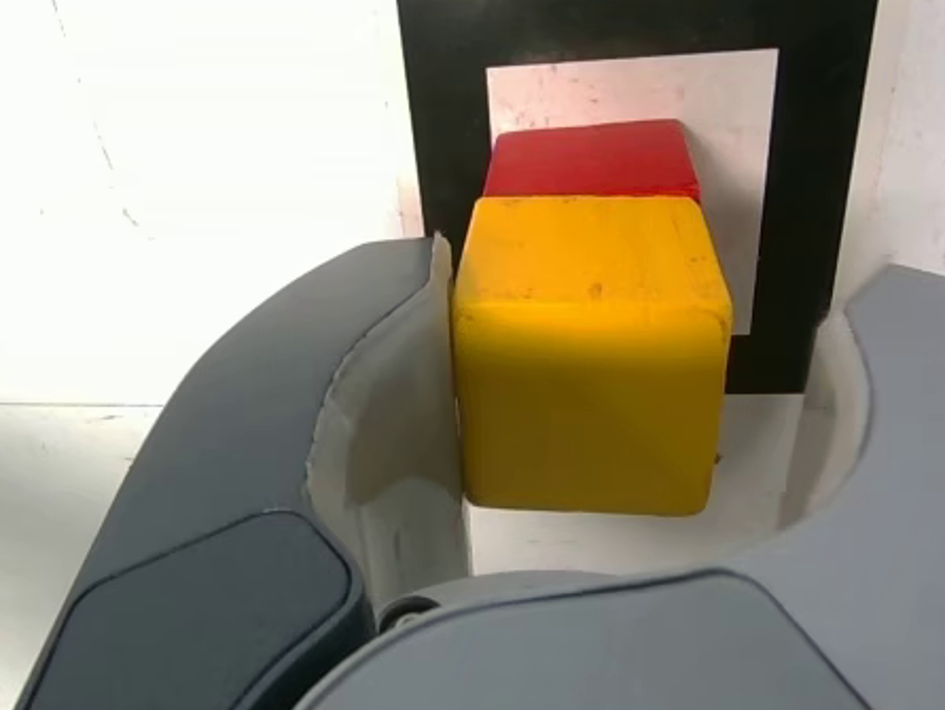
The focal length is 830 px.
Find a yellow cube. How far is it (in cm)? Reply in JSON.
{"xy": [590, 306], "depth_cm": 11.6}
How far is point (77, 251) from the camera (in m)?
0.220
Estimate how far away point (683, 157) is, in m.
0.162
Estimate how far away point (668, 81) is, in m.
0.177
